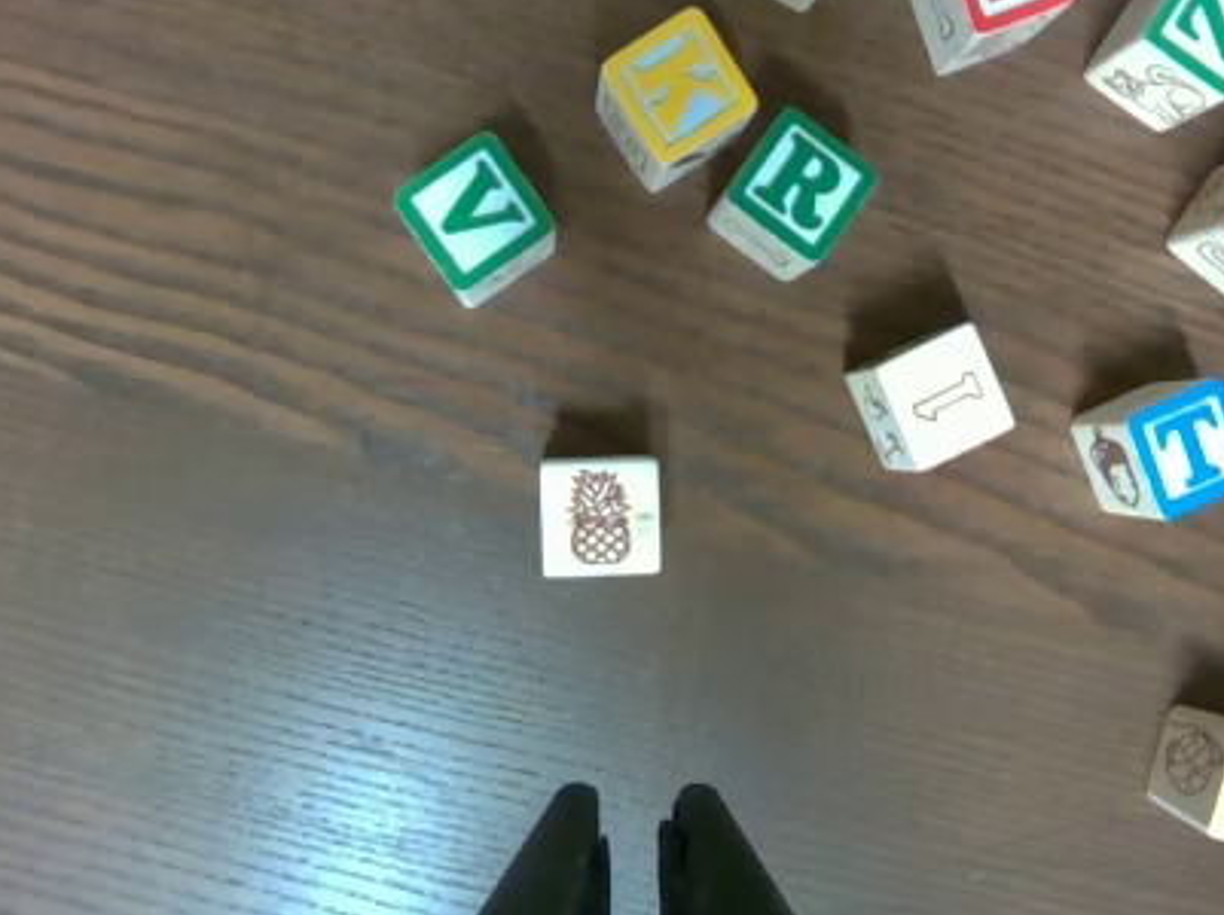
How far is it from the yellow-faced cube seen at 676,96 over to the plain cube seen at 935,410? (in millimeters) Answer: 104 mm
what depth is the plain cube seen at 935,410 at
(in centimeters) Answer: 25.8 cm
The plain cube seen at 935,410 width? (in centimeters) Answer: 3.4 cm
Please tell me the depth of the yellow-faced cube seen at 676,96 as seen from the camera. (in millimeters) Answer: 247 mm
